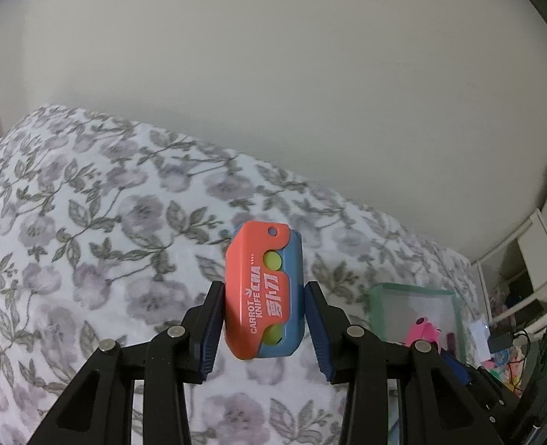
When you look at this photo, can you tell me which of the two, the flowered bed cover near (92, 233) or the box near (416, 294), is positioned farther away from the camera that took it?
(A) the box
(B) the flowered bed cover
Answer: (A)
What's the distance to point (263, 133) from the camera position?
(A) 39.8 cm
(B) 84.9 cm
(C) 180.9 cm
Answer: (A)
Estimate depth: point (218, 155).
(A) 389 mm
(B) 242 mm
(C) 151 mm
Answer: (A)
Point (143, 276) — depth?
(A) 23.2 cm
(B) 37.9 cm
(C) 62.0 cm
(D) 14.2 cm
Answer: (A)
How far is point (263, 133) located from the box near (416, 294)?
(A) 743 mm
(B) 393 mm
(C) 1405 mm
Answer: (B)
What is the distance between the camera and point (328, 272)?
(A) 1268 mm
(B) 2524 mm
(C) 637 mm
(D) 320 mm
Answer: (D)
